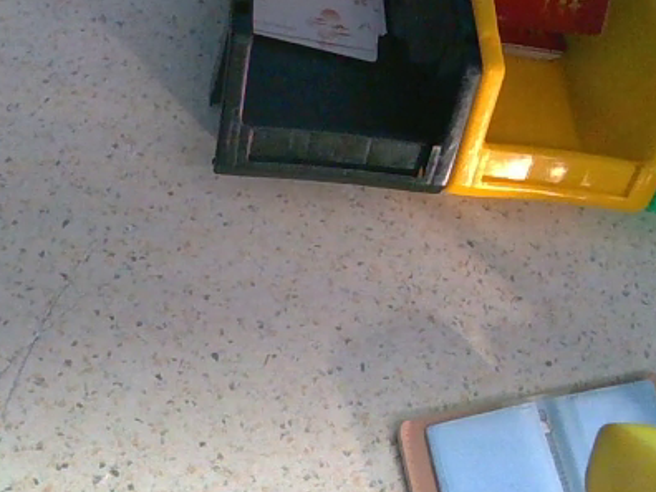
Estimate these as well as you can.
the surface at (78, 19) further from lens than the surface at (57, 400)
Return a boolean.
true

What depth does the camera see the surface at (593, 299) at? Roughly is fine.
About 380 mm.

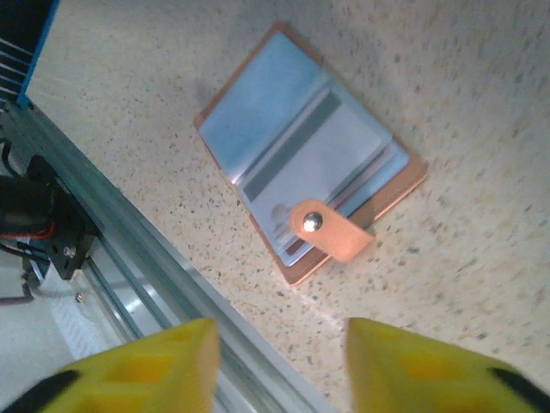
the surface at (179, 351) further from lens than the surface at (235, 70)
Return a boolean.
false

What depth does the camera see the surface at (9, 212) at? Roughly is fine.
About 339 mm.

